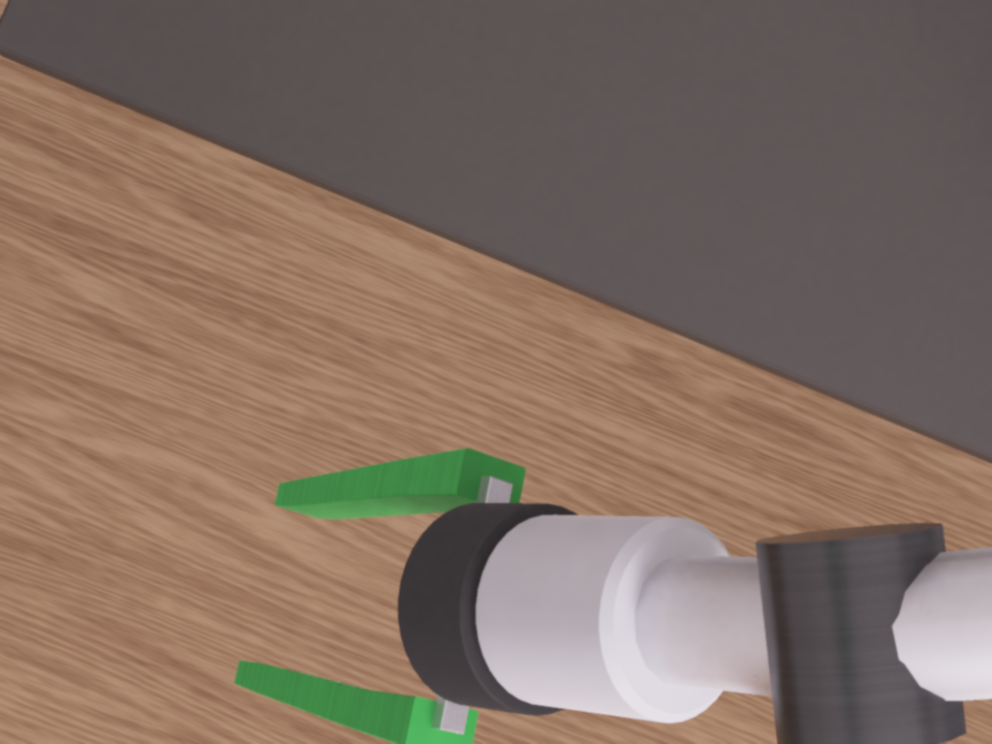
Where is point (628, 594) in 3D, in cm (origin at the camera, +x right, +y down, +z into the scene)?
(4.0, 6.7, 54.3)

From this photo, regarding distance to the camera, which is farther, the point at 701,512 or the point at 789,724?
the point at 701,512

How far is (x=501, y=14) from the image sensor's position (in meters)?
0.899

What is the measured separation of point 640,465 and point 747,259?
0.867 m

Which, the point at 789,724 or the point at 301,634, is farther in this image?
the point at 301,634

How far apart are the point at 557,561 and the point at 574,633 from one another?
26 mm

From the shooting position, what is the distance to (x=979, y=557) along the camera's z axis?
1.565 feet

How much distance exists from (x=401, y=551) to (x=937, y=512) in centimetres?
52.1

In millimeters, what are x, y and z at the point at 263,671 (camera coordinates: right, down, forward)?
(-91, 117, 704)

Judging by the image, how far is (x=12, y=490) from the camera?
5.726 ft

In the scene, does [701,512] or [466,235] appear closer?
[466,235]

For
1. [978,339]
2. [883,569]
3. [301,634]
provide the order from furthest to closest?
[301,634] → [978,339] → [883,569]

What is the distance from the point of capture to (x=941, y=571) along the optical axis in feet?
1.570

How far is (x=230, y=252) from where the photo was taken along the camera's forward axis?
69.17 inches

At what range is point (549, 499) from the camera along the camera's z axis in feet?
5.727

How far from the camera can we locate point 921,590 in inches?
18.75

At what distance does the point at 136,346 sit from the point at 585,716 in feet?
1.853

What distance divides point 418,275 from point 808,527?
0.452 meters

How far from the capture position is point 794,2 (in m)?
0.899

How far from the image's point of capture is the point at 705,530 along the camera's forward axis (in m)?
0.567

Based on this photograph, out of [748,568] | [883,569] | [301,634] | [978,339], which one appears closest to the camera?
[883,569]

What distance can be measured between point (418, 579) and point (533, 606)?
0.187ft

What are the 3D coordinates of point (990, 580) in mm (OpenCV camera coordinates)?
(129, 54, 468)
